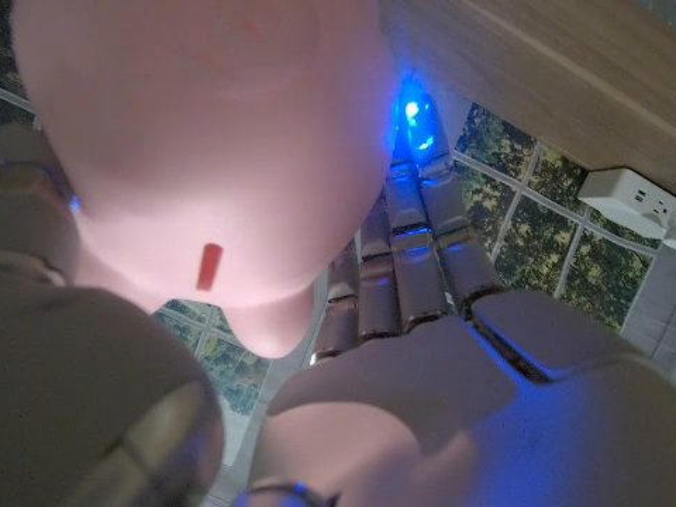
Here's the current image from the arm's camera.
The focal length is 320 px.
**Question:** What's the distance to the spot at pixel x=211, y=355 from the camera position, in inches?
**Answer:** About 20.9 inches

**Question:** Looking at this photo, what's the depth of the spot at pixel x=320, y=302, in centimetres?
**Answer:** About 51.4 centimetres

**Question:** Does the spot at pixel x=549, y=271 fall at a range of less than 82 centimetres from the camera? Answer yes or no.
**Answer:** Yes

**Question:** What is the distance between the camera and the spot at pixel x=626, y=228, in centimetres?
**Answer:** About 49.3 centimetres

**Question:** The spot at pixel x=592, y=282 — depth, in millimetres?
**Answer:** About 496 millimetres

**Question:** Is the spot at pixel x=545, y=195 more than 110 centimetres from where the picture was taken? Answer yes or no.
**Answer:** No

